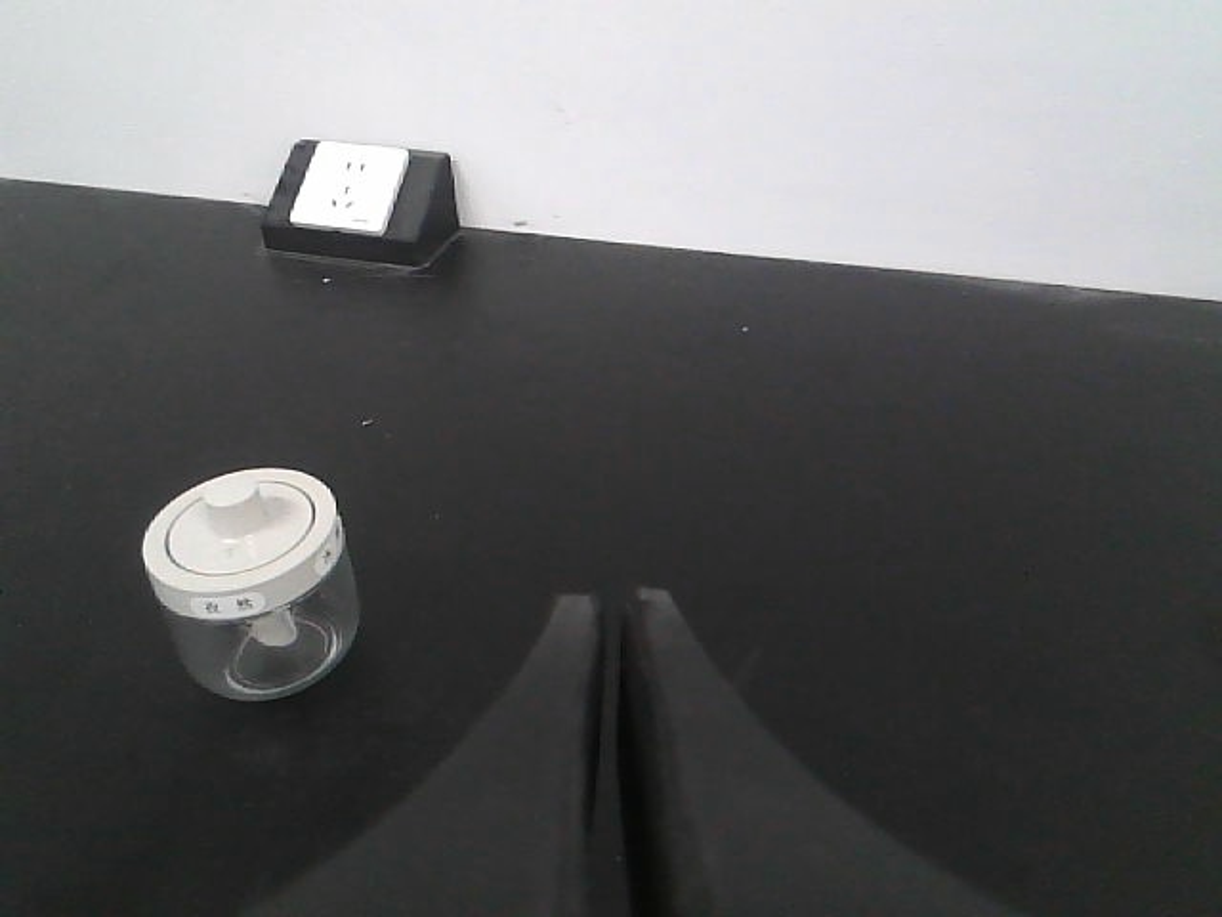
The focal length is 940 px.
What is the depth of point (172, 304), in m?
0.755
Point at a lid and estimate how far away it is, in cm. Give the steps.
Location: (239, 545)
Edges: (221, 476), (265, 610)
Size in the image = √((265 - 221)² + (610 - 476)²) = 141 px
Physical size ≈ 6.2 cm
Depth = focal length · physical size / size in the image = 940 · 6.2 / 141 = 41.3 cm
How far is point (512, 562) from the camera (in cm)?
51.4
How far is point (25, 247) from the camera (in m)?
0.837
